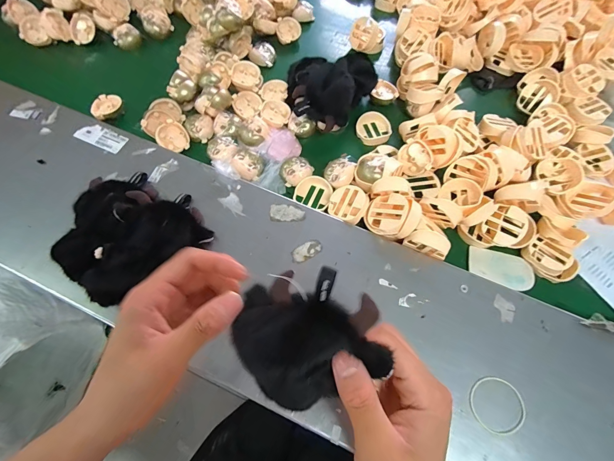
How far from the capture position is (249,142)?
1.578ft

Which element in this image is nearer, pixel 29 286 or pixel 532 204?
pixel 532 204

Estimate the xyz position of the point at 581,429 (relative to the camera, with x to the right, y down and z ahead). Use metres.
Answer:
(0.292, 0.211, 0.323)

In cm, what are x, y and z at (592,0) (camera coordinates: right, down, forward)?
(49.0, -39.4, 52.0)

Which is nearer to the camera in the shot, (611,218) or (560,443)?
(560,443)

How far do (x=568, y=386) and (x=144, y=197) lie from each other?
54.1 cm

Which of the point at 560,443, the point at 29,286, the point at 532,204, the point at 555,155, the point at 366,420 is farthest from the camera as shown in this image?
the point at 29,286

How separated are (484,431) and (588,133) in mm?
469

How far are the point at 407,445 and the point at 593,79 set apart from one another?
0.630 metres

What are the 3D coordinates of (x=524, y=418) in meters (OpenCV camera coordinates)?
(0.231, 0.200, 0.322)

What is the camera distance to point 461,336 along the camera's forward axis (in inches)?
13.93

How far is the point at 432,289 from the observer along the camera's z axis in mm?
379

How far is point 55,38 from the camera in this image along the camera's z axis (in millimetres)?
559

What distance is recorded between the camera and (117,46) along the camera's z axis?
0.561m

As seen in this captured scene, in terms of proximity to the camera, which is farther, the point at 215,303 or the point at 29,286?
the point at 29,286

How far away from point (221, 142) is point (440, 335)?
407 millimetres

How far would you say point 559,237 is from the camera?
0.401 meters

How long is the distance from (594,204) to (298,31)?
0.567 m

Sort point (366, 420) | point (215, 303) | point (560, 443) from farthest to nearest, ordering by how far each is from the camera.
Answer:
point (560, 443)
point (215, 303)
point (366, 420)

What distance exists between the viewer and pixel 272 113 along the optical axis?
1.653ft

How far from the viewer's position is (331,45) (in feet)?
2.031

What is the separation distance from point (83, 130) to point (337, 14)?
0.539m

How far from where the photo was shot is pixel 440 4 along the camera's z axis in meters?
0.569
